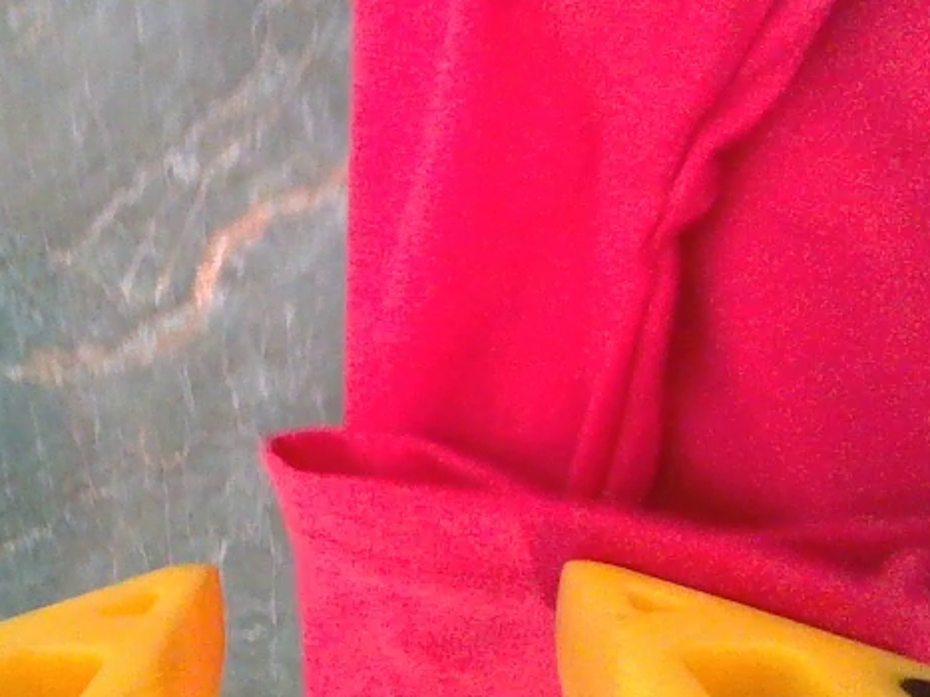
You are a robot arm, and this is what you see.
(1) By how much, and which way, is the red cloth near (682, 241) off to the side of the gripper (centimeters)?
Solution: right 3.8
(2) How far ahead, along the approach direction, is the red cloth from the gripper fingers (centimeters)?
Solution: 2.7
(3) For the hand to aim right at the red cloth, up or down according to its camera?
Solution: up
